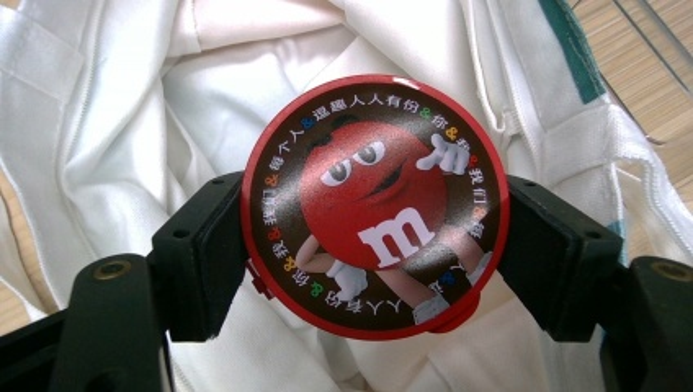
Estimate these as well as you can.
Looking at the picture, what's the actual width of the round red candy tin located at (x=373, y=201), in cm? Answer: 5.8
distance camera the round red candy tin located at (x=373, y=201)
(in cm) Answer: 7.7
